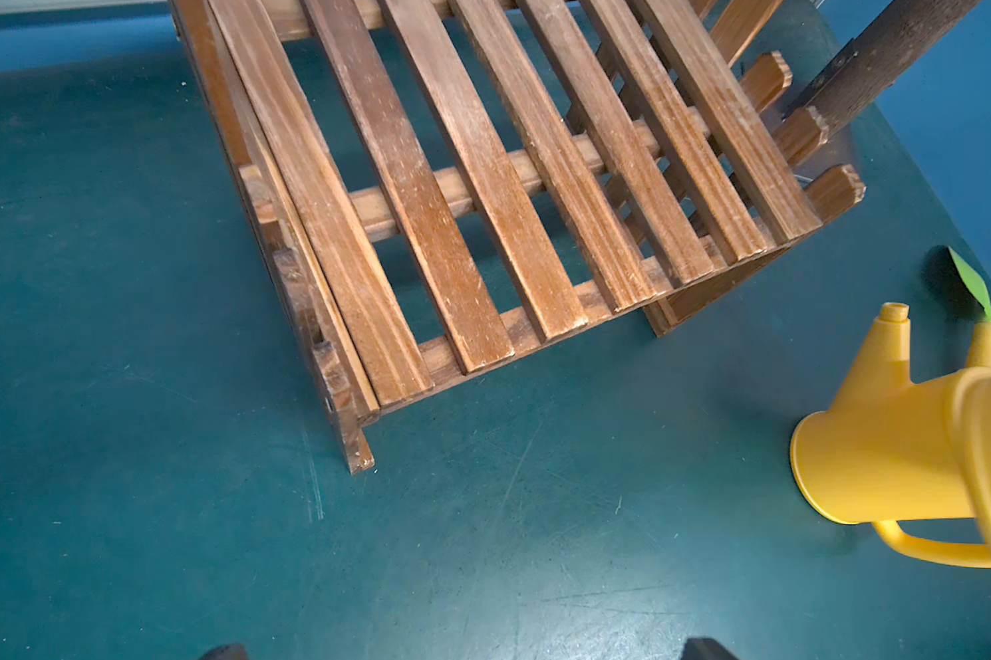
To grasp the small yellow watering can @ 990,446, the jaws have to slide right.
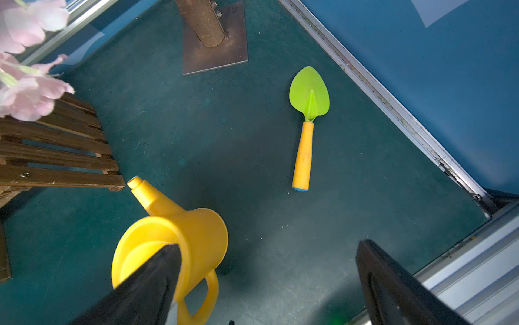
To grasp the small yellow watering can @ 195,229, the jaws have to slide left.
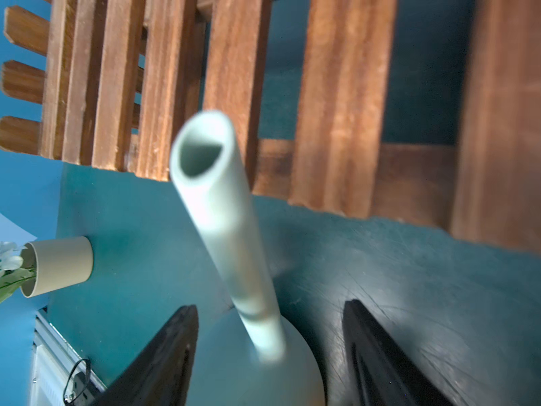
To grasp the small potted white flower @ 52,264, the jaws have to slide left.
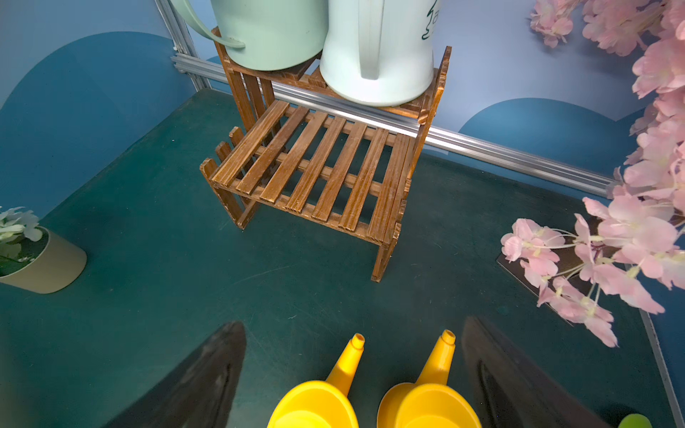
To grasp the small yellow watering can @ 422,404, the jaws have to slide right.
